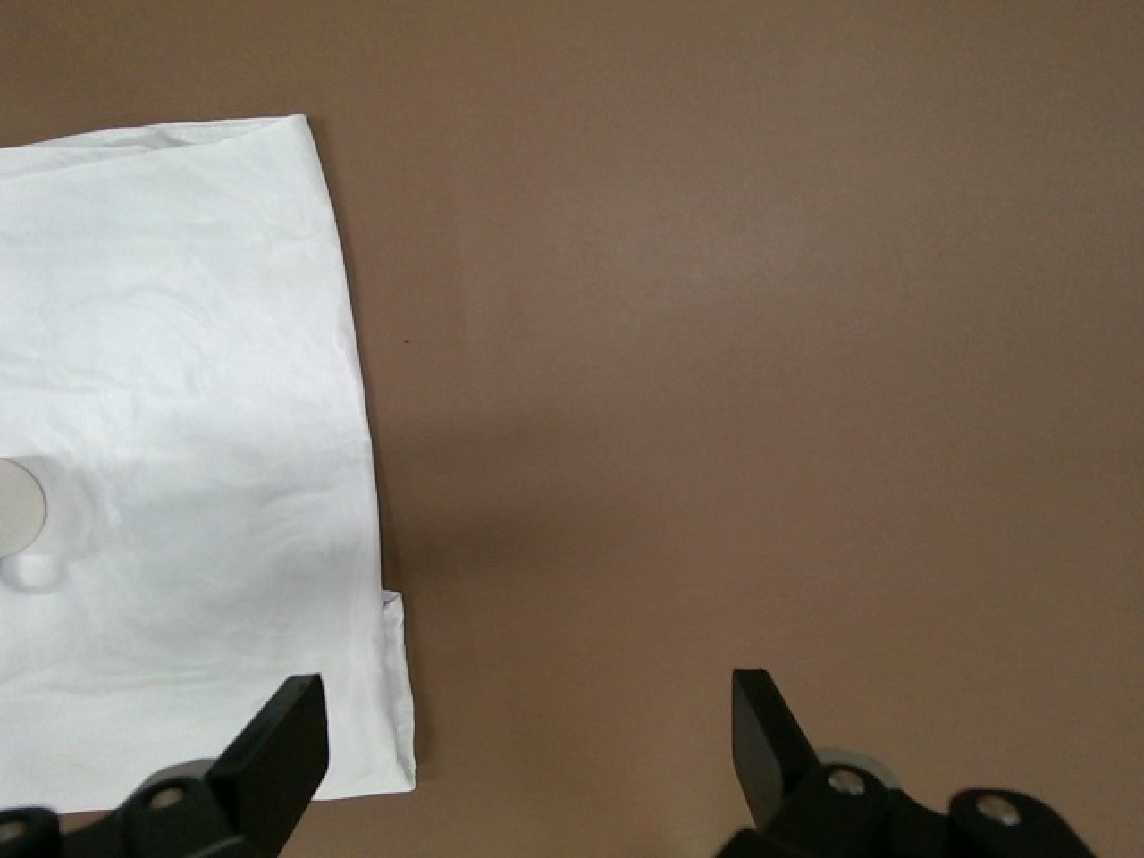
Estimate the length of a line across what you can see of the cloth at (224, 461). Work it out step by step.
Physical span ≈ 30.5 cm
Opposite edges: (30, 471), (370, 454)
Span in the image = √((370 − 30)² + (471 − 454)²) = 340 px
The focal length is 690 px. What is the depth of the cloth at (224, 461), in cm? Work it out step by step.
Depth = focal length × physical span / span in the image = 690 × 30.5 / 340 = 61.9 cm
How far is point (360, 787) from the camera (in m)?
0.634
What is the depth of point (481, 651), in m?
0.632
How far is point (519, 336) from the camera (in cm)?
58.8
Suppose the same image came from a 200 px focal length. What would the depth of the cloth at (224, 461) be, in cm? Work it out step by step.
Depth = focal length × physical span / span in the image = 200 × 30.5 / 340 = 17.9 cm
